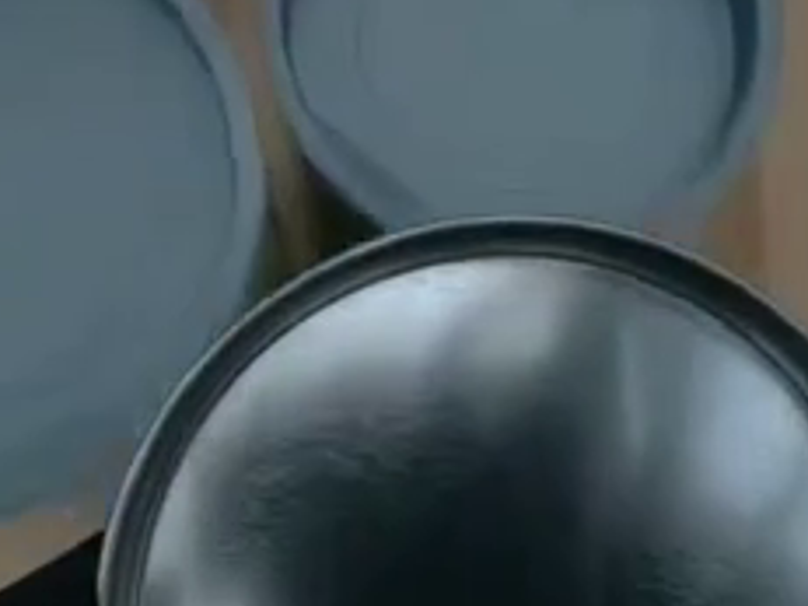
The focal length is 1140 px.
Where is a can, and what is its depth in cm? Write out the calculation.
Location: (526, 33)
Edge pixels: (270, 6), (777, 1)
Span in the image = √((777 - 270)² + (6 - 1)²) = 507 px
Actual span ≈ 6.0 cm
Depth = focal length × actual span / span in the image = 1140 × 6.0 / 507 = 13.5 cm
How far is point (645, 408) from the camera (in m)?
0.097
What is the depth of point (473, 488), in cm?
9.6
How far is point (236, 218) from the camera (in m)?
0.111
